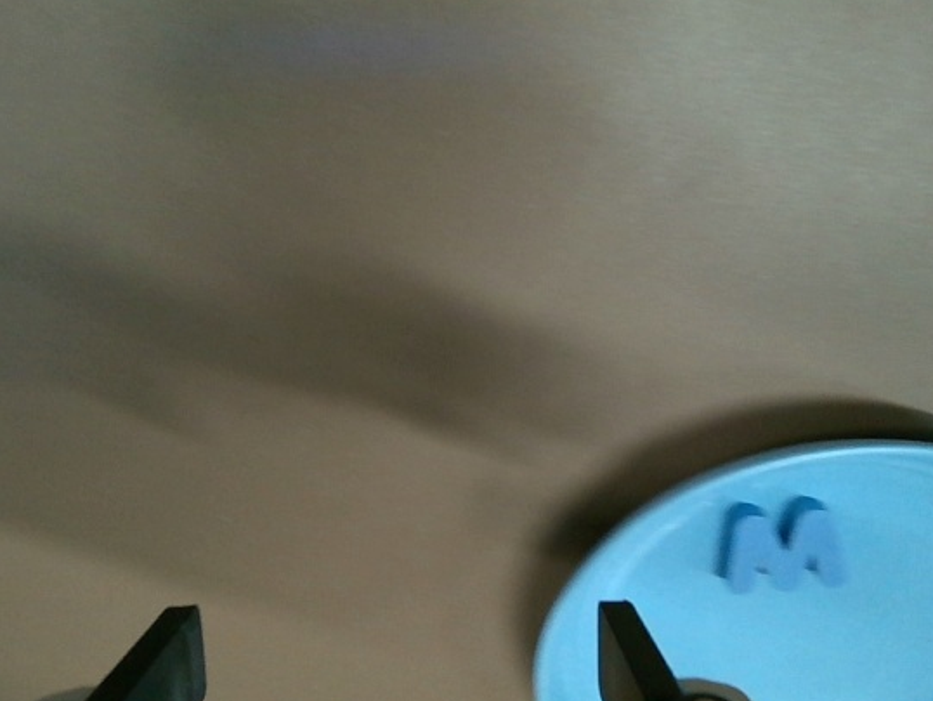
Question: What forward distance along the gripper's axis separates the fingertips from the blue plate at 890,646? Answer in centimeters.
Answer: 7.2

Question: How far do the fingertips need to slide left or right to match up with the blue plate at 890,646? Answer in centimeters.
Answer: 17.4 to the right

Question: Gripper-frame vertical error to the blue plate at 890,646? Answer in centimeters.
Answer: 5.1 down

